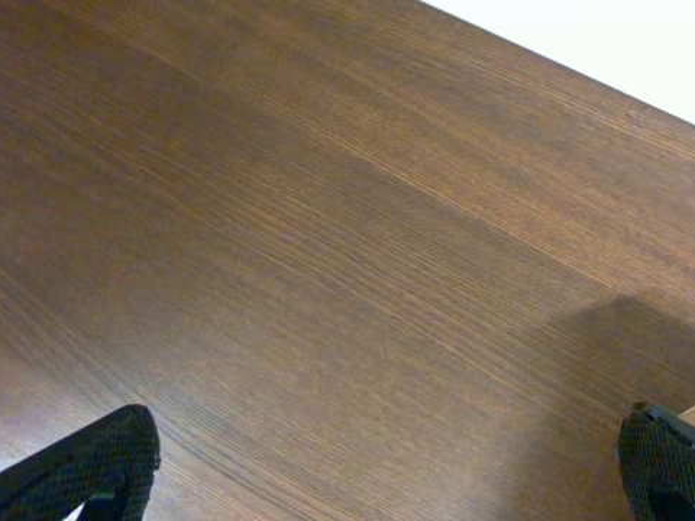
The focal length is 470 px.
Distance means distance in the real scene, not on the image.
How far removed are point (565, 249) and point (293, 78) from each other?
10.58 inches

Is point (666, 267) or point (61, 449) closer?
point (61, 449)

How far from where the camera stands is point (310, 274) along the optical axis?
0.384 m

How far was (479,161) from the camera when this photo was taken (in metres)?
0.375

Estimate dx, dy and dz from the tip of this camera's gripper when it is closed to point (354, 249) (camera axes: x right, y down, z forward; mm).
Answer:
(-2, -43, 287)

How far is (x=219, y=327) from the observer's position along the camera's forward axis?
39.0 centimetres

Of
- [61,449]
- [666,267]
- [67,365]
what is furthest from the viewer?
[67,365]

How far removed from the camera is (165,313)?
1.307 ft

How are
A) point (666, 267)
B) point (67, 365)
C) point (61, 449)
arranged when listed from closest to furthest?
1. point (61, 449)
2. point (666, 267)
3. point (67, 365)

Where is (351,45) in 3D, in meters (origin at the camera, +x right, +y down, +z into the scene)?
(0.004, -0.186, 0.406)

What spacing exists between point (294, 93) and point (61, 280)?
0.252 metres

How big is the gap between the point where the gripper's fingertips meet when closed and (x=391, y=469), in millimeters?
288

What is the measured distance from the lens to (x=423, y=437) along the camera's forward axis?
13.90 inches

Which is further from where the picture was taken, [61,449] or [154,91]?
[154,91]

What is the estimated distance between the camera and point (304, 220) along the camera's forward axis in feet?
1.283

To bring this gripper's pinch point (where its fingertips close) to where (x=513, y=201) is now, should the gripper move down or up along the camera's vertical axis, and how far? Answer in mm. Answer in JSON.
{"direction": "up", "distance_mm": 81}

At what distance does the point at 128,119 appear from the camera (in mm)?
429

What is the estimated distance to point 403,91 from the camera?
39.4 centimetres

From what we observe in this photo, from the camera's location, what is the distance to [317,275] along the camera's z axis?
0.383 meters

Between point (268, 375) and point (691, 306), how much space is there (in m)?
0.333

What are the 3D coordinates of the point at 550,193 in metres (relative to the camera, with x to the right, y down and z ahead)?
(0.163, -0.054, 0.363)

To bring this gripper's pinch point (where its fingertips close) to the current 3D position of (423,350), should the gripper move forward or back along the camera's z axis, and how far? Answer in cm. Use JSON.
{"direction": "forward", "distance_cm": 26.7}

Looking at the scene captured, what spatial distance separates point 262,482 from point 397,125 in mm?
304

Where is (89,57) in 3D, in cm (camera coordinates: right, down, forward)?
(-23.1, -18.3, 44.4)

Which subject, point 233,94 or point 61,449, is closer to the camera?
point 61,449

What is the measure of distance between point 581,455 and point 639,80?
301 mm

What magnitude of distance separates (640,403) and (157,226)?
411mm
